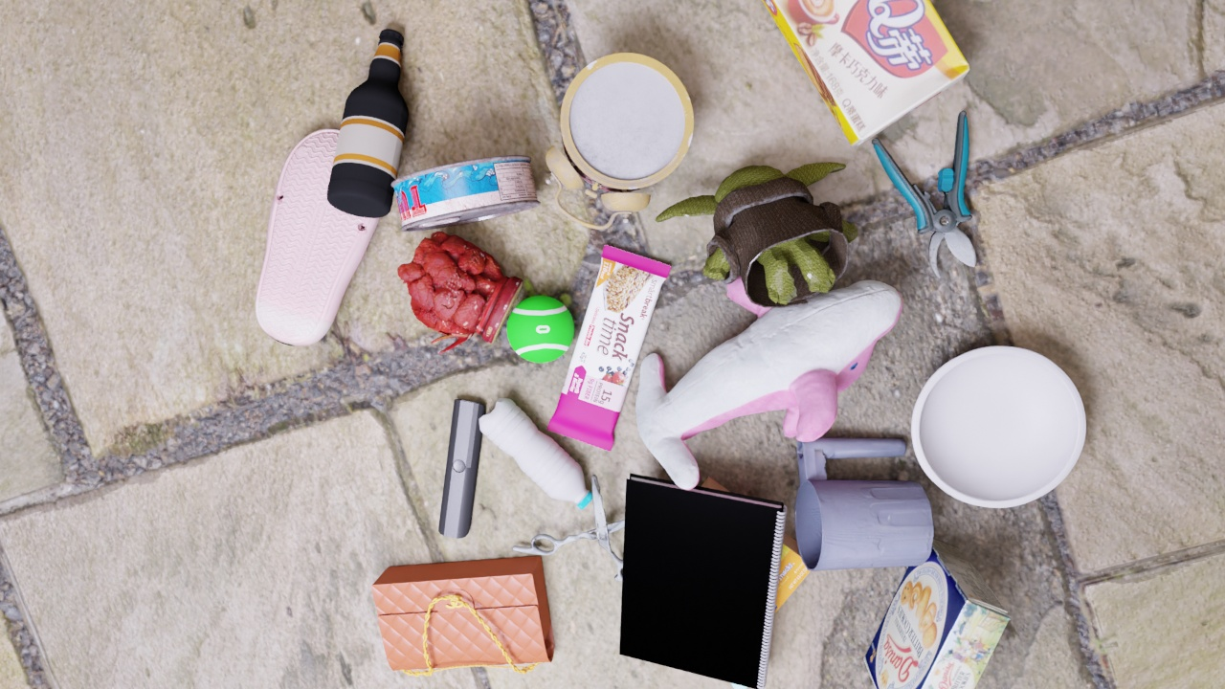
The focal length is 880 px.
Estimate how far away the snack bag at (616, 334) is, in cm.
86.9
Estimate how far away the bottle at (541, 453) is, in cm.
88.0
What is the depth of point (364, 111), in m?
0.81
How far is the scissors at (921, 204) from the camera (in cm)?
80.3
